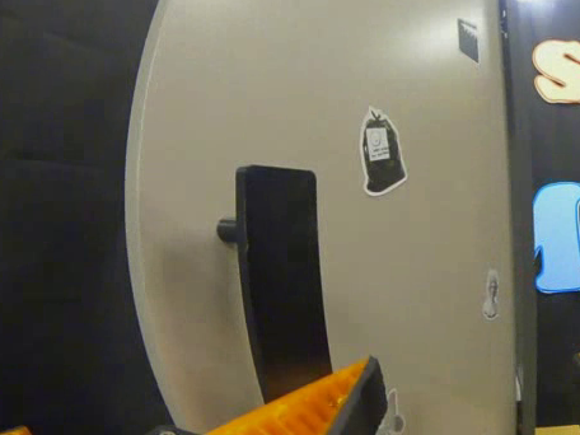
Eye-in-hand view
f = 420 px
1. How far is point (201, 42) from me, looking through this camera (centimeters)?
Roughly 15.8 centimeters from the viewpoint.
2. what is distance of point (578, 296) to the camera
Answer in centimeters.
Its depth is about 70.8 centimeters.
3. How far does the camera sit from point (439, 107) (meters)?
Somewhere near 0.267 meters.
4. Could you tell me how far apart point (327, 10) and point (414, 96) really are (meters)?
Approximately 0.091 meters.
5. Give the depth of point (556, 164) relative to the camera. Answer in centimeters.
Depth: 76.5 centimeters.
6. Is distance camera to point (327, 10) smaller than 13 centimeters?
no
